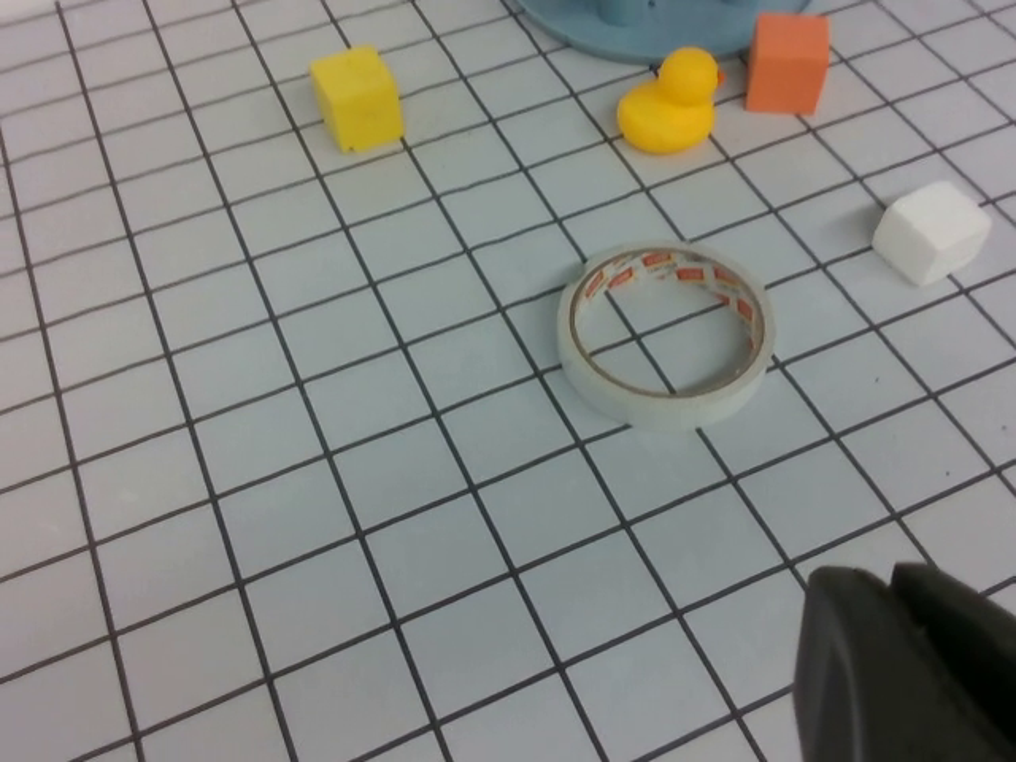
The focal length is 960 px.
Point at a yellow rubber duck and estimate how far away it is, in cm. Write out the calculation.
Position in the image: (664, 118)
Edges: (654, 81), (705, 138)
Span in the image = sqrt((705 - 654)^2 + (138 - 81)^2) = 76 px
Real span ≈ 3.8 cm
Distance from the camera = focal length * real span / span in the image = 960 * 3.8 / 76 = 48.0 cm
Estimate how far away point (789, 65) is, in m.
0.49
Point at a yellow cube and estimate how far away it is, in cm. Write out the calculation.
Position in the image: (354, 83)
Edges: (320, 112), (396, 86)
Span in the image = sqrt((396 - 320)^2 + (112 - 86)^2) = 80 px
Real span ≈ 4.1 cm
Distance from the camera = focal length * real span / span in the image = 960 * 4.1 / 80 = 49.2 cm
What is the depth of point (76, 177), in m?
0.49
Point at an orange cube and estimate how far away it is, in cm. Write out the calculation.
Position in the image: (788, 62)
Edges: (749, 61), (828, 66)
Span in the image = sqrt((828 - 749)^2 + (66 - 61)^2) = 79 px
Real span ≈ 3.9 cm
Distance from the camera = focal length * real span / span in the image = 960 * 3.9 / 79 = 47.4 cm
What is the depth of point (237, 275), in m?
0.45
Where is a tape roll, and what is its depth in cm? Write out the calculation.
Position in the image: (661, 411)
Edges: (558, 337), (773, 337)
Span in the image = 773 - 558 = 215 px
Real span ≈ 9.0 cm
Distance from the camera = focal length * real span / span in the image = 960 * 9.0 / 215 = 40.2 cm
